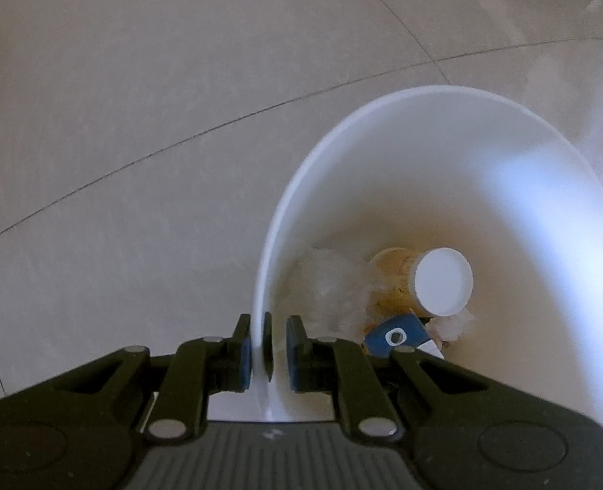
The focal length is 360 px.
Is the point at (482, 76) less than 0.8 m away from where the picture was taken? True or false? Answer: true
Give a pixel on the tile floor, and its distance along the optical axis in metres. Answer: (132, 108), 0.440 m
